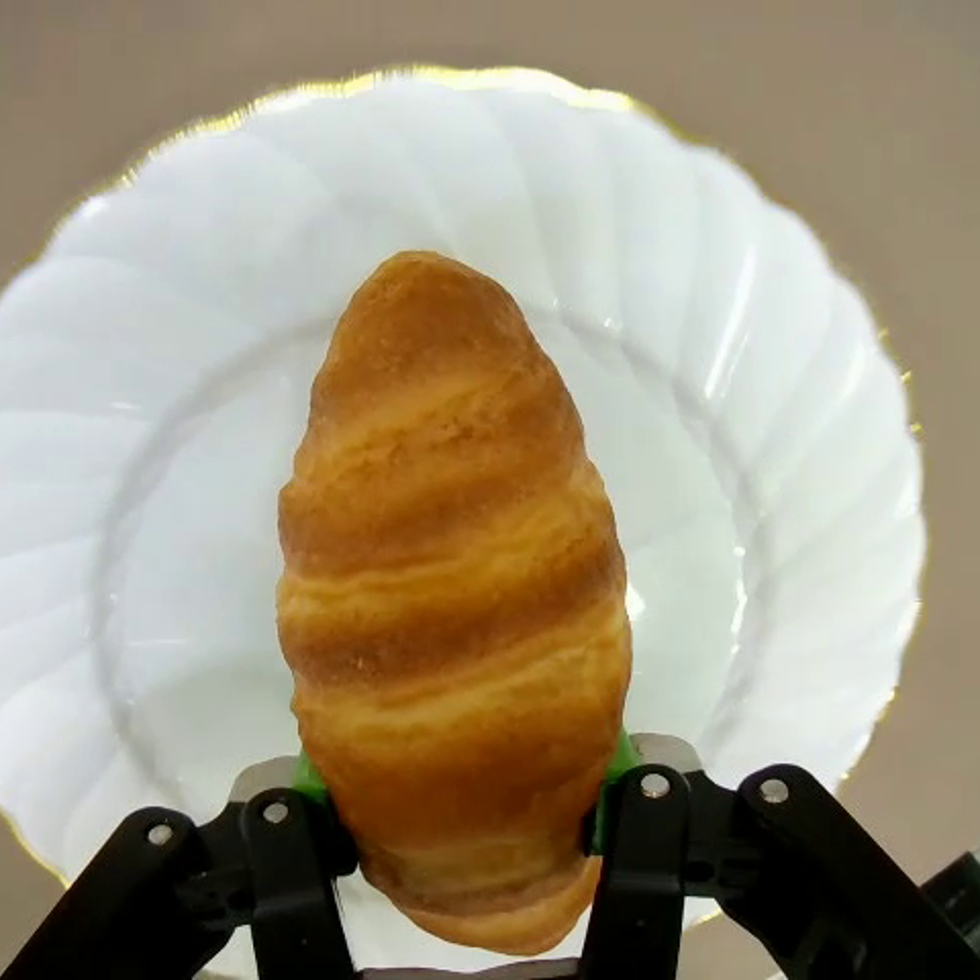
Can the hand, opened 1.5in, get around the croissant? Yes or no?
no
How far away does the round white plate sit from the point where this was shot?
5in
